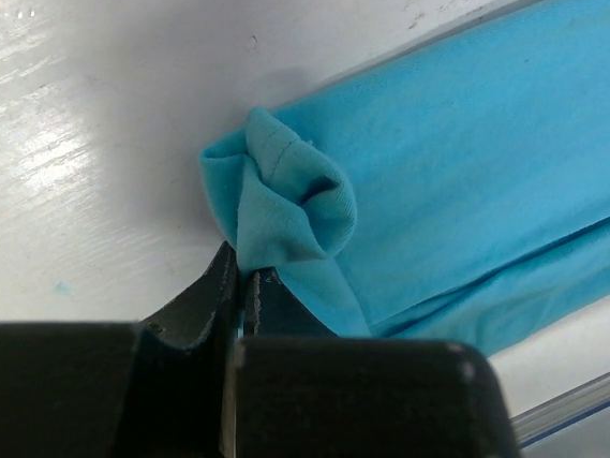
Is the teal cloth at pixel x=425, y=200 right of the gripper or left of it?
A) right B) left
A
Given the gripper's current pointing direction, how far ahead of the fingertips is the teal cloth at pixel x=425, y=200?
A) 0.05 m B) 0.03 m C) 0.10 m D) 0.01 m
B
